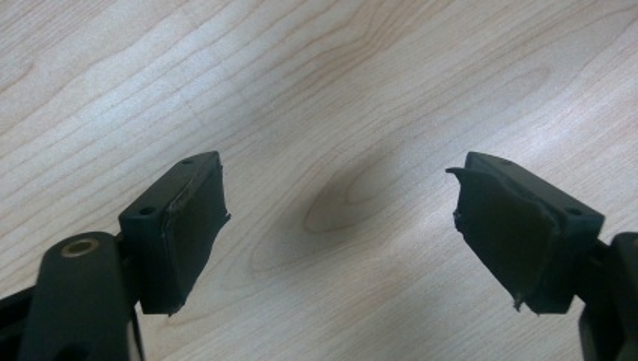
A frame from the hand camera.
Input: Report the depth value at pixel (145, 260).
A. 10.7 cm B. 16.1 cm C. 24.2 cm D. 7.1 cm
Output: D. 7.1 cm
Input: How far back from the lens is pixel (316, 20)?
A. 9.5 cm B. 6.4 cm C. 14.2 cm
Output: C. 14.2 cm
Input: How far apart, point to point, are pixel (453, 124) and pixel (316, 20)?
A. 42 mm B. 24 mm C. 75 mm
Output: C. 75 mm
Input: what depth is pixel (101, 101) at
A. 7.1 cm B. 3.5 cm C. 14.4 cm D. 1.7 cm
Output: C. 14.4 cm
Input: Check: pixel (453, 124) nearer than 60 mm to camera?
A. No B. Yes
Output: A. No
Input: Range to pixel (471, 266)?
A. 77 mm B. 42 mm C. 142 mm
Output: C. 142 mm
